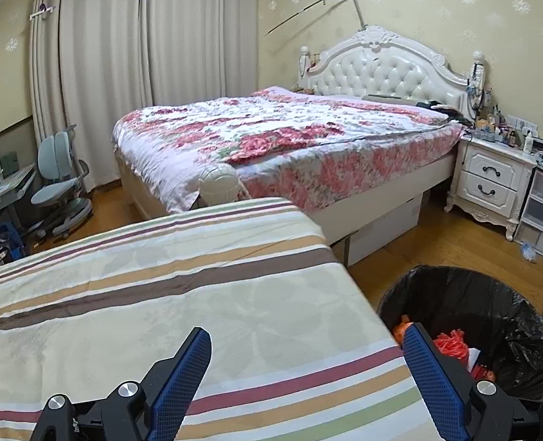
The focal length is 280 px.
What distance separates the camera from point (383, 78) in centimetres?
208.5

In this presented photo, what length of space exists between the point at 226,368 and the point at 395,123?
4.368 ft

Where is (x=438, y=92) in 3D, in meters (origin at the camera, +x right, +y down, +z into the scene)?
(1.238, -1.048, 1.751)

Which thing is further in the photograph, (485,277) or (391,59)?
(391,59)

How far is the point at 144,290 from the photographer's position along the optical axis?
285mm

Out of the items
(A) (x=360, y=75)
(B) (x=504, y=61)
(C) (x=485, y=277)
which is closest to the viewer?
(C) (x=485, y=277)

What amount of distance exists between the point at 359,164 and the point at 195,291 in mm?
820

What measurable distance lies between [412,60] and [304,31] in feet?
4.49

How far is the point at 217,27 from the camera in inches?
100.58

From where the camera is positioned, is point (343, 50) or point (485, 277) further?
point (343, 50)

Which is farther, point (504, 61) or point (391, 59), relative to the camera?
point (391, 59)

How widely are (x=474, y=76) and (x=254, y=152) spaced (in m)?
1.87

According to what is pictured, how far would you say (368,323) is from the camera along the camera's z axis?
0.746ft

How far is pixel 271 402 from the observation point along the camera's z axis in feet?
0.55

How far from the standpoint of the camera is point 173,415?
68 mm

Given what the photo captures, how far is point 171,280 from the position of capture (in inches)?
11.66

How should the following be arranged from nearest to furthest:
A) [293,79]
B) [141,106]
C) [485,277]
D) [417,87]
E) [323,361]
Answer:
[323,361], [485,277], [417,87], [141,106], [293,79]

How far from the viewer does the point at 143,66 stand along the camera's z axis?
228.5cm

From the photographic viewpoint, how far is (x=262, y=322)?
237mm

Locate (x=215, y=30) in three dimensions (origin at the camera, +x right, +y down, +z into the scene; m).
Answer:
(-0.676, -2.094, 2.550)

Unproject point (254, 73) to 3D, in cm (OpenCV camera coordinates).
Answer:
(-25.1, -178.5, 308.3)

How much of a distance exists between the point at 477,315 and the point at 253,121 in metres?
1.02

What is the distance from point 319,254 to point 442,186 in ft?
6.28
